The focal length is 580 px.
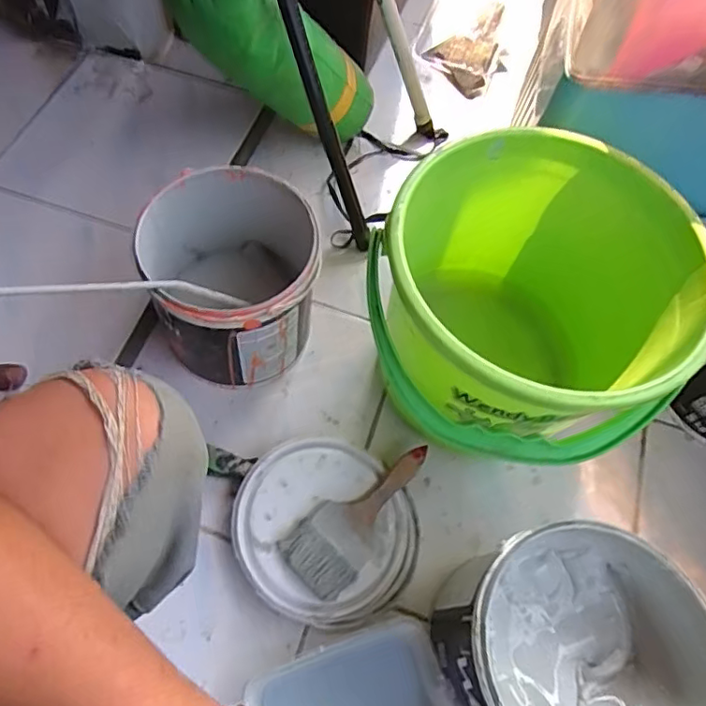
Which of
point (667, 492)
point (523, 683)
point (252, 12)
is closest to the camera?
point (523, 683)

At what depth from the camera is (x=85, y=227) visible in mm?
736

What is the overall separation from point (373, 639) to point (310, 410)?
24.2cm

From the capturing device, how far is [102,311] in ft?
2.314

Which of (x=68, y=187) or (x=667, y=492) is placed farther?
(x=68, y=187)

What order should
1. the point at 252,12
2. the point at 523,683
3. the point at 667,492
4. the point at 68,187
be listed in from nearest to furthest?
the point at 523,683
the point at 252,12
the point at 667,492
the point at 68,187

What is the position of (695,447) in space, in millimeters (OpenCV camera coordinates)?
(404, 109, 715)

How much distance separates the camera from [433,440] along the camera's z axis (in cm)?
66.5

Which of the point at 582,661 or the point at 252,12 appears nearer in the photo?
the point at 582,661

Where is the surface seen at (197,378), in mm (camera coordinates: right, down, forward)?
(-185, 29, 670)

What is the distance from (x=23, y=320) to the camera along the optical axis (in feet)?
2.250

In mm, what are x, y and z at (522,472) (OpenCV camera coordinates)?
(188, 132, 668)

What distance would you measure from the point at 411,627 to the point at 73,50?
96.8cm

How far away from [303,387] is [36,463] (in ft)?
1.299

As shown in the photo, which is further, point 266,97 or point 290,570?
point 266,97

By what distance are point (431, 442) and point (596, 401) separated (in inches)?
9.83

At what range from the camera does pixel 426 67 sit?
0.977m

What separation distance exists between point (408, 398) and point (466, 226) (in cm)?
23.4

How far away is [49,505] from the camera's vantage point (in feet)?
0.998

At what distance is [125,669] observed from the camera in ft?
0.841

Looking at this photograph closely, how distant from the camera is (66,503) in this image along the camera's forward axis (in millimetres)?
305

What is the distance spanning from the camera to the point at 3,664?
23.9 centimetres

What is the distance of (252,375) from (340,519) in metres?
0.179
